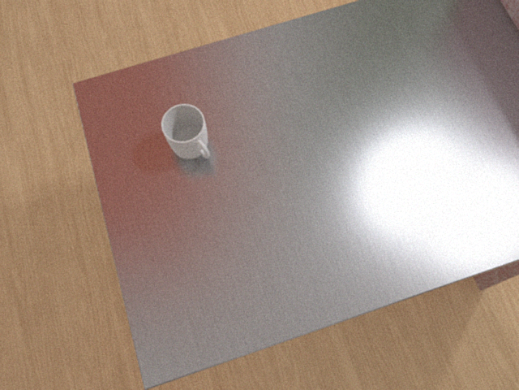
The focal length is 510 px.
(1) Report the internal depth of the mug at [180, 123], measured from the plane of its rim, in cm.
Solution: 9 cm
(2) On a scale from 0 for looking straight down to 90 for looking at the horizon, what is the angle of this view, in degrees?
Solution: 20°
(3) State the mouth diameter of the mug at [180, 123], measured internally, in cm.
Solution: 9 cm
